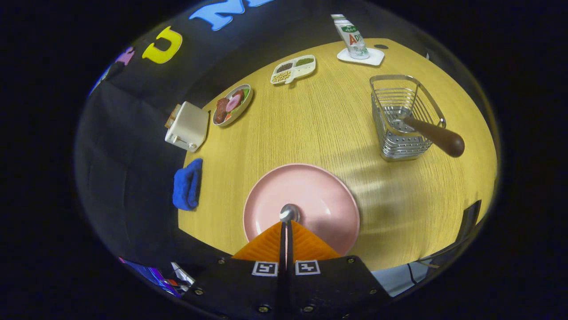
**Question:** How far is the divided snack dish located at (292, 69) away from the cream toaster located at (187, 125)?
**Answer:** 430 mm.

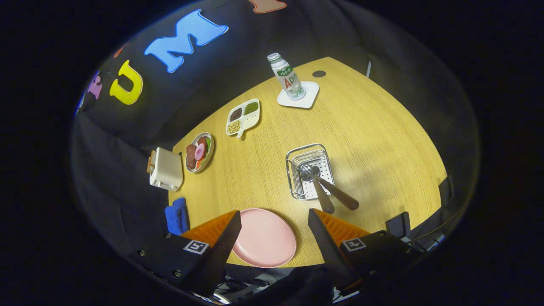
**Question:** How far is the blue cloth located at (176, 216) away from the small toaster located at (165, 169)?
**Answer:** 241 mm.

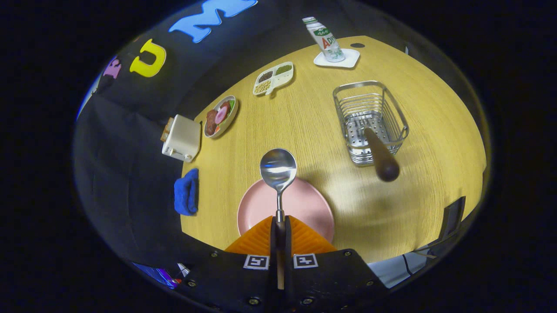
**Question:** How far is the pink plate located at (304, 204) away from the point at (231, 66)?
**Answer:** 714 mm.

